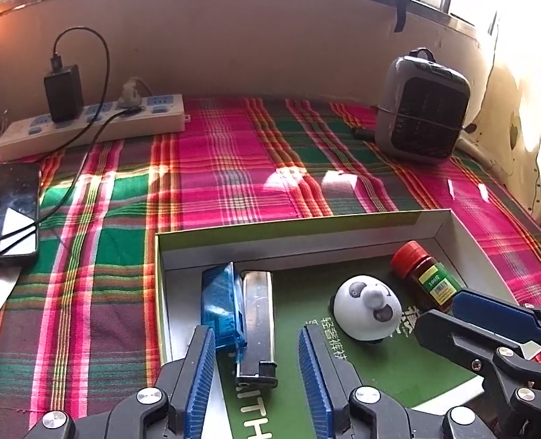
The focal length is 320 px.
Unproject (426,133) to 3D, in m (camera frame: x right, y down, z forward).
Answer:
(0.196, -0.112, 0.362)

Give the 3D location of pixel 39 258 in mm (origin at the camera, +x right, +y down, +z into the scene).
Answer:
(-181, 26, 204)

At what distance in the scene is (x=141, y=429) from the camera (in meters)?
0.059

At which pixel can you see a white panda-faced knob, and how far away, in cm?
(368,309), 18.7 cm

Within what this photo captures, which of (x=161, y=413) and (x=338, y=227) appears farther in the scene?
(x=338, y=227)

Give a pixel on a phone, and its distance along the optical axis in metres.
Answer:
[0, 214], 0.207 metres

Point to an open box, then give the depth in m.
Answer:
(308, 230), 0.222 m

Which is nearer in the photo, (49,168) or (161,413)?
(161,413)

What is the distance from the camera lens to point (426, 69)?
320 millimetres

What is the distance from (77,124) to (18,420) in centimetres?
33.2

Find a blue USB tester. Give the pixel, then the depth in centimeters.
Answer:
[221, 309], 17.3 centimeters

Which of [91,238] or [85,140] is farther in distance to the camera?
[85,140]

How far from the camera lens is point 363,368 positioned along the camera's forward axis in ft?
0.572

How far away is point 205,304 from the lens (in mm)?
177

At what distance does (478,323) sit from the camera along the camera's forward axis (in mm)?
149

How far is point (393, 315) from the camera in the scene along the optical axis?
0.603ft

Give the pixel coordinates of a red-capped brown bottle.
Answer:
[425,274]

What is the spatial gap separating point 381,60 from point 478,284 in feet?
1.391

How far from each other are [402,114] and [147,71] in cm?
36.6

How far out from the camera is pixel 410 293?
22.1 centimetres

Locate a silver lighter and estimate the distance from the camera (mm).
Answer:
[258, 325], 179 mm

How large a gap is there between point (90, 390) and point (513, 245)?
0.426 meters

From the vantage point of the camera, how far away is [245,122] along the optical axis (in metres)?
0.413
